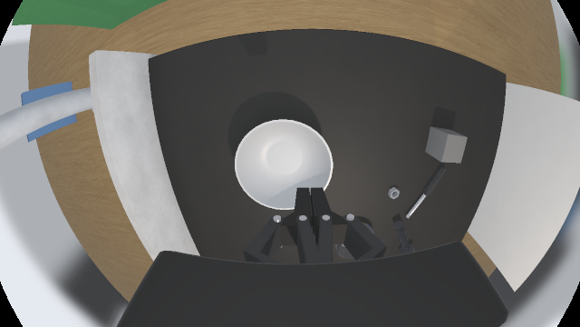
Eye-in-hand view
Checking: how far is the nut at (394, 194) from my camera right now?

Approximately 13.4 in

Depth of the bowl at (282, 163) from the viewer?

Approximately 12.5 in

Which is further into the scene, the block at (446, 144) or the screwdriver at (429, 188)?

The screwdriver

Give me the depth of the spot at (218, 185).

Approximately 13.4 in

What depth would a depth sensor at the camera report for the spot at (434, 36)?

Approximately 34.3 in

Could you estimate how far the spot at (191, 60) is from the camera?

Approximately 10.0 in

Tell me if the spot at (329, 78) is beyond 6 in from the camera. Write 1 for yes and 0 for no.

1

